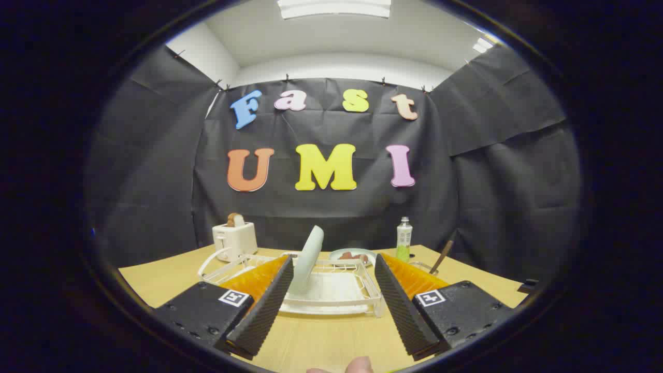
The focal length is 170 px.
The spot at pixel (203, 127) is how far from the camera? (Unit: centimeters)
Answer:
The depth is 79.4 centimeters.
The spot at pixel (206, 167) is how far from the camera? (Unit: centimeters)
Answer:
The depth is 80.5 centimeters.
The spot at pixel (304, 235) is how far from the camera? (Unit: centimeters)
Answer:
The depth is 88.9 centimeters.
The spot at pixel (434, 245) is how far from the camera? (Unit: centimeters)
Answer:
The depth is 91.8 centimeters.
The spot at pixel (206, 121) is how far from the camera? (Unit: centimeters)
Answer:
The depth is 80.4 centimeters.
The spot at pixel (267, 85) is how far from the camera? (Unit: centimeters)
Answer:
The depth is 95.2 centimeters.
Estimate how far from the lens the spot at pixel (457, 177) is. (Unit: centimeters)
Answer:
I'd estimate 94.8 centimeters.
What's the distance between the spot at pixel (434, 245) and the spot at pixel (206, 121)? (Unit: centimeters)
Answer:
Roughly 186.7 centimeters.
